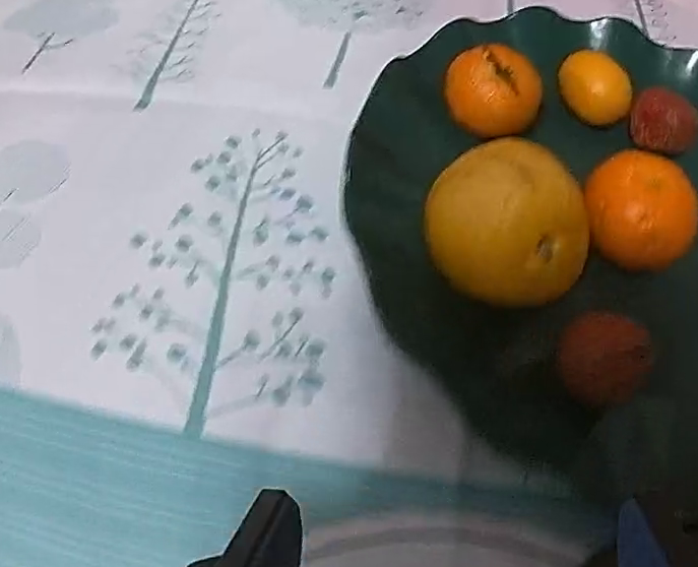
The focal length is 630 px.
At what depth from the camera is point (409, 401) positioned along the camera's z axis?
203mm

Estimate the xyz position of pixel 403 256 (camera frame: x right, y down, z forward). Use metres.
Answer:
(0.018, -0.009, 0.207)

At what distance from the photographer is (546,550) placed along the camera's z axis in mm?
179

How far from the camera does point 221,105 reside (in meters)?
0.26

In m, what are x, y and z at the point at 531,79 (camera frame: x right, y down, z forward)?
(0.070, -0.083, 0.233)

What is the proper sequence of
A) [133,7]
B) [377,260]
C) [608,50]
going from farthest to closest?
[133,7], [608,50], [377,260]

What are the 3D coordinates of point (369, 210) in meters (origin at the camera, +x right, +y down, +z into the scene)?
(0.007, -0.024, 0.210)

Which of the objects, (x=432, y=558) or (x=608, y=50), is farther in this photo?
(x=608, y=50)

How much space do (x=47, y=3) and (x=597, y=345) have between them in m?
0.33

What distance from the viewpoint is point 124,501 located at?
0.18 meters

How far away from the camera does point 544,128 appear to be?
26.1 cm

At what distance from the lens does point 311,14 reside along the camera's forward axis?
0.30 metres

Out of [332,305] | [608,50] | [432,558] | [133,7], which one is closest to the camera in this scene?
[432,558]

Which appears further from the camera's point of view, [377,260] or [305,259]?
[305,259]

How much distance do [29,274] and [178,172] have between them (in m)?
0.07

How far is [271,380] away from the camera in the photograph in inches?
8.04

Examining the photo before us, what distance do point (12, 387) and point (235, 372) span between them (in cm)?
8.3

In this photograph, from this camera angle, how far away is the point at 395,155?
0.759ft

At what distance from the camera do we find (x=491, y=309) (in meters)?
0.21

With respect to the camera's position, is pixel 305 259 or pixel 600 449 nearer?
pixel 600 449

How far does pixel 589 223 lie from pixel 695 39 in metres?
0.21

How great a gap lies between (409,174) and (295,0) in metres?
0.14
